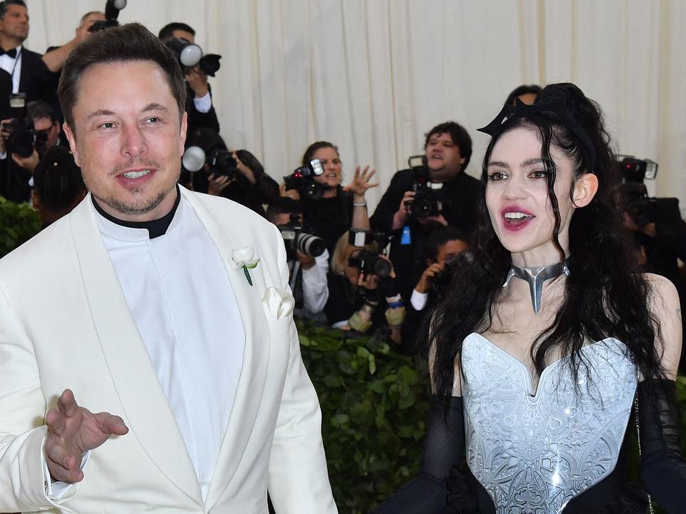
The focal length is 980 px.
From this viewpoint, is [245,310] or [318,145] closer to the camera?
[245,310]

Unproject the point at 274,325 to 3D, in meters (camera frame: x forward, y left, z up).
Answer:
(2.12, 0.15, -0.15)

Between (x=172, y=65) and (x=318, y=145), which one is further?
(x=318, y=145)

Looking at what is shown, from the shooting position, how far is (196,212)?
7.37ft

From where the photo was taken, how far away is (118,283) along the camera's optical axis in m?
2.02

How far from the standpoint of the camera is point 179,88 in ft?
7.03

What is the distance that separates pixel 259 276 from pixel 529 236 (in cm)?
66

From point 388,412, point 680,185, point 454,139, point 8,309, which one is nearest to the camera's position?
point 8,309

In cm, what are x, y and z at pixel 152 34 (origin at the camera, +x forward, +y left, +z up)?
(218, 42, 49)

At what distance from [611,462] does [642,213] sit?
3195mm

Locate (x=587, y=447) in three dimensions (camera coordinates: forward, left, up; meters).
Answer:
(2.28, -0.57, -0.44)

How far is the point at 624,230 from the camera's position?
2493 millimetres

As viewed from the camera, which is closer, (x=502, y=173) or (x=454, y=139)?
(x=502, y=173)

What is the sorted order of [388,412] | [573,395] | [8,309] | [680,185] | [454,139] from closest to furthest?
1. [8,309]
2. [573,395]
3. [388,412]
4. [454,139]
5. [680,185]

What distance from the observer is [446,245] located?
4.93 m

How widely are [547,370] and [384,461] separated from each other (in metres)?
1.90

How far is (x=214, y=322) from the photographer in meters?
2.09

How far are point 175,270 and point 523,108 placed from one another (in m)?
0.95

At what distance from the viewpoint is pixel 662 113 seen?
333 inches

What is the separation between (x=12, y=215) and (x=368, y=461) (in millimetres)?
2517

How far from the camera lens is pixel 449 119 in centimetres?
886

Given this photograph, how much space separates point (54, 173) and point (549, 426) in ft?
9.36

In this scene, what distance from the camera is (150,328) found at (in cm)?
205
